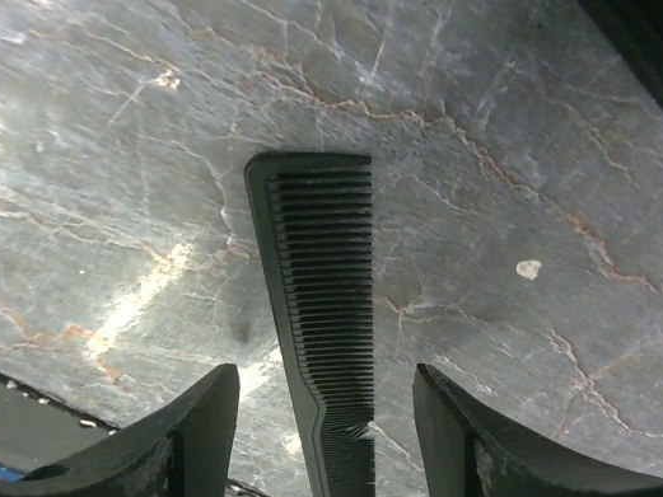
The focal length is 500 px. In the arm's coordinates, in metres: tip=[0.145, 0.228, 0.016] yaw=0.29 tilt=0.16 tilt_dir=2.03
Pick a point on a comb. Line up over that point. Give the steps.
Comb: at (320, 331)
Where the gripper would land: (326, 355)
Offset right in the image ≈ -0.002 m
Offset up in the image ≈ 0.011 m
Image right, in the arm's axes = (cos(yaw), sin(yaw)) = (cos(0.29), sin(0.29)) = (0.958, 0.286)
Image up, in the arm's axes = (-sin(yaw), cos(yaw)) = (-0.286, 0.958)
Move = offset right × image right + offset up × image up = -0.002 × (0.958, 0.286) + 0.011 × (-0.286, 0.958) = (-0.005, 0.010) m
New position = tip + move = (0.145, 0.228) + (-0.005, 0.010) = (0.140, 0.238) m
Length of the move = √((-0.005)² + 0.010²) = 0.011 m
Lined up already (within 0.02 m)? 0.011 < 0.02, so yes
